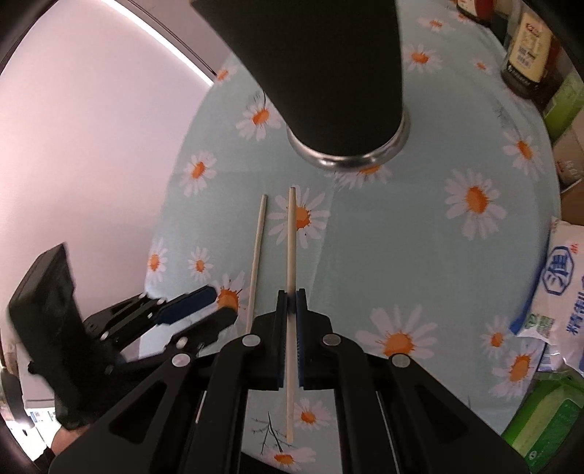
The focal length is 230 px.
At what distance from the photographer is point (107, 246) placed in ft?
3.354

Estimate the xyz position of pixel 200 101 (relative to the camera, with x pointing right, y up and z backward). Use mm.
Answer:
(-668, 1055, -1339)

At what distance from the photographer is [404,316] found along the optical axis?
5.76 inches

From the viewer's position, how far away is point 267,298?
0.191m

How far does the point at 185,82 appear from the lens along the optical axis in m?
1.159

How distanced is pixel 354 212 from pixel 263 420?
22.0 centimetres

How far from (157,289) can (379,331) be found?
0.260m

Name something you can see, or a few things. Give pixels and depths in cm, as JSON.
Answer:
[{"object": "black holder", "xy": [329, 72], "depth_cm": 8.8}]

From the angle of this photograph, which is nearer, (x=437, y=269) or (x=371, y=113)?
(x=371, y=113)

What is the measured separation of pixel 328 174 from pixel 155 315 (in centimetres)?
18.9

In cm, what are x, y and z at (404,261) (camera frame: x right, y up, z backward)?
(8.7, -1.4, -15.3)

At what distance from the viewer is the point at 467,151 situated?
13.9 centimetres

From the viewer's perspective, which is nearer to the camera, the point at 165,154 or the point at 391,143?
the point at 391,143

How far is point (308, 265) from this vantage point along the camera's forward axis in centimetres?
18.1

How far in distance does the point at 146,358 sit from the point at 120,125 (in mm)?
1395

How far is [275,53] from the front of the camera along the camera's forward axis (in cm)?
7.9

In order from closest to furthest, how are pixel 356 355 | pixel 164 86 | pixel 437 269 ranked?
1. pixel 356 355
2. pixel 437 269
3. pixel 164 86

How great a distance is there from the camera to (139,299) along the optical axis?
167mm
